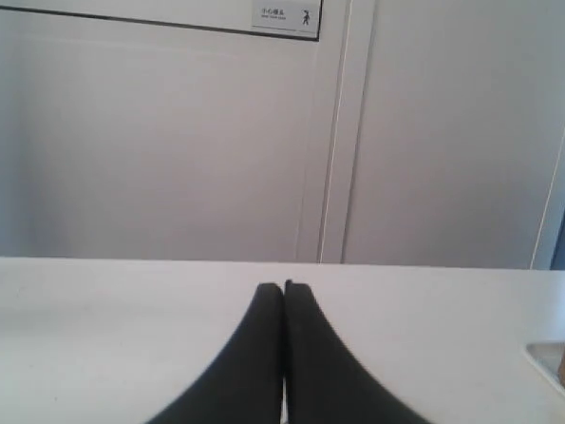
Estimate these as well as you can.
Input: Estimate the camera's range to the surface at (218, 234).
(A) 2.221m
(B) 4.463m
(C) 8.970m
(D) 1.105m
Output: D
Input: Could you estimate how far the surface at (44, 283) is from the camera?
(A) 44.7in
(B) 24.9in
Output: B
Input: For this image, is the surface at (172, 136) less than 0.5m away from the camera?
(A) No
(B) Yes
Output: A
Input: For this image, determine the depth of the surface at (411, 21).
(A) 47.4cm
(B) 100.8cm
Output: B
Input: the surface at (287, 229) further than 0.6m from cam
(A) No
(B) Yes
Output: B
